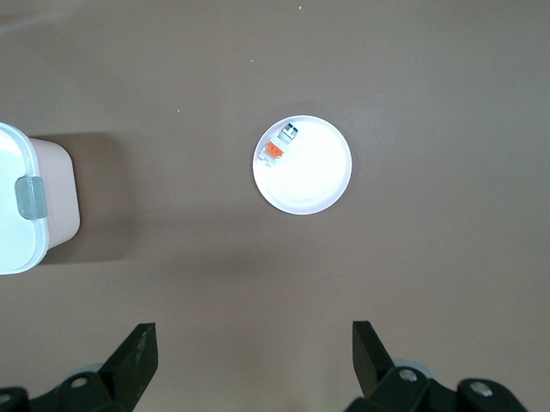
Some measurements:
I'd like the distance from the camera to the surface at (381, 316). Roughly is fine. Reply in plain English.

In this image, the depth of the surface at (381, 316) is roughly 67cm.

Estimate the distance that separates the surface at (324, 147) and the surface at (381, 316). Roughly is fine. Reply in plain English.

The vector from the surface at (324, 147) to the surface at (381, 316) has a length of 36cm.

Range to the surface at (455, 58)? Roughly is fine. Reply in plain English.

Relative to the camera, the surface at (455, 58) sits at a depth of 61cm.

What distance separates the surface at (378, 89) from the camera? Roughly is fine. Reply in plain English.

The depth of the surface at (378, 89) is 62cm.

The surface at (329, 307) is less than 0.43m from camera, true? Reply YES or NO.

NO

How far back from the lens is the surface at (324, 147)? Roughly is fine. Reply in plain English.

The surface at (324, 147) has a depth from the camera of 63cm.

